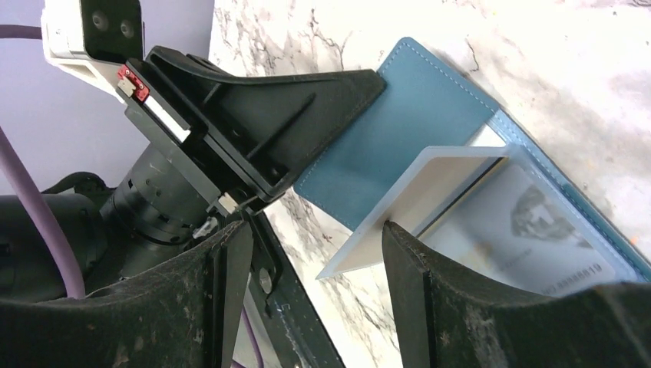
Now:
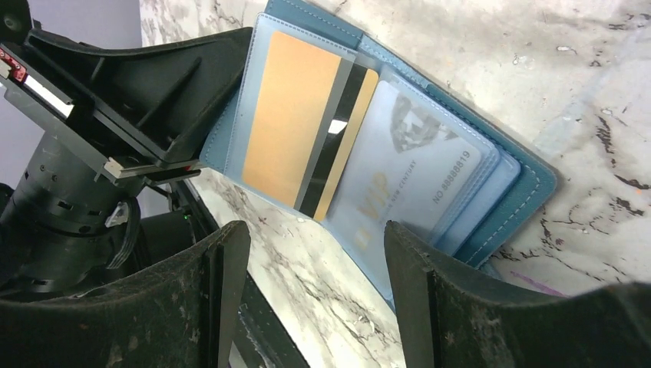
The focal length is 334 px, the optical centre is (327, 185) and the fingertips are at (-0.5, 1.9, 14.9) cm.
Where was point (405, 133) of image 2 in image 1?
[529, 222]
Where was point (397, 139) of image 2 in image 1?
[516, 223]
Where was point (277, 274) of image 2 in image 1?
[333, 290]
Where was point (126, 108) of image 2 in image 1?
[234, 135]
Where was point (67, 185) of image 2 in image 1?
[168, 201]
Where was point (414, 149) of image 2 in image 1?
[534, 240]
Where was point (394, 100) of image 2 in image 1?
[525, 188]
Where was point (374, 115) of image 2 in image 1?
[496, 191]
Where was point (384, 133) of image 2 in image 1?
[503, 212]
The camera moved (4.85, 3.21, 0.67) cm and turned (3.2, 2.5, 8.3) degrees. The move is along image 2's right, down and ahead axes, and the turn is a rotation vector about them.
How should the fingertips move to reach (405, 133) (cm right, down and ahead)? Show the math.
Match in image 1: (529, 222)
Lens distortion: small
Without the rotation = (529, 222) rotated by (-3.2, -2.5, -8.3) degrees = (515, 212)
Shift in x = 515 - 405 = 110 px
Pixels from centre = 515 - 327 = 188 px
Depth = (focal length × move right - pixels from centre × move ahead) / shift = (334 × 4.85 - 188 × 0.67) / 110 = (1619.9 - 125.96) / 110 = 1493.94 / 110 = 13.6 cm
Right of the camera = (x - centre x) × depth / focal length = (405 - 327) × 13.6 / 334 = 3.2 cm
Down from the camera = (y - centre y) × depth / focal length = (133 - 185) × 13.6 / 334 = -2.1 cm
From the fingertips = (right, down, depth) - fingertips = (3.2, -2.1, 13.6) - (-0.5, 1.9, 14.9) = (3.7, -4.0, -1.3) cm
Is that point where the fingertips would close? no
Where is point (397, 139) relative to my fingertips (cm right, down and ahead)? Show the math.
Match in image 1: (516, 223)
Lens distortion: small
Without the rotation = (516, 223) rotated by (-3.2, -2.5, -8.3) degrees = (503, 215)
Shift in x = 503 - 397 = 106 px
Pixels from centre = 503 - 327 = 176 px
Depth = (focal length × move right - pixels from centre × move ahead) / shift = (334 × 4.85 - 176 × 0.67) / 106 = (1619.9 - 117.92) / 106 = 1501.98 / 106 = 14.2 cm
Right of the camera = (x - centre x) × depth / focal length = (397 - 327) × 14.2 / 334 = 3.0 cm
Down from the camera = (y - centre y) × depth / focal length = (139 - 185) × 14.2 / 334 = -2.0 cm
From the fingertips = (right, down, depth) - fingertips = (3.0, -2.0, 14.2) - (-0.5, 1.9, 14.9) = (3.5, -3.9, -0.7) cm
Is that point where the fingertips would close? no
